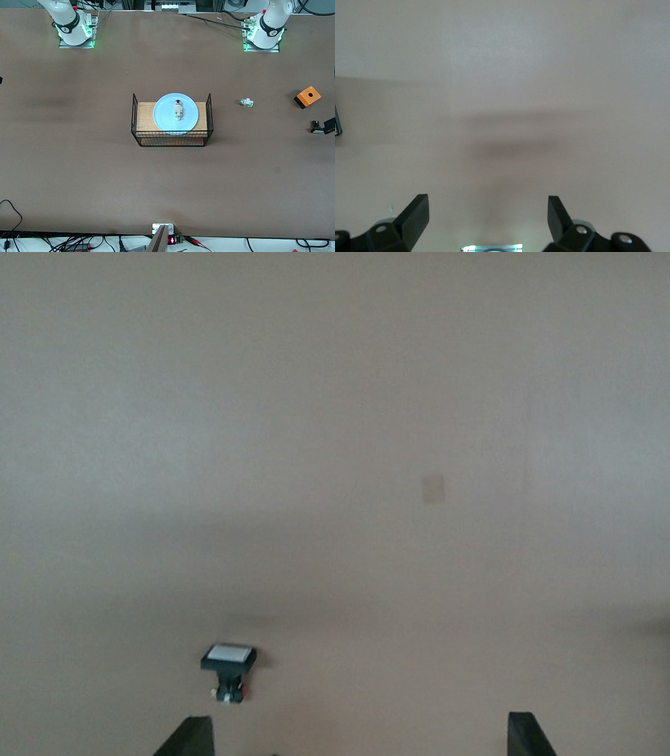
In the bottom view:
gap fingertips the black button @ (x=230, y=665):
39.3 centimetres
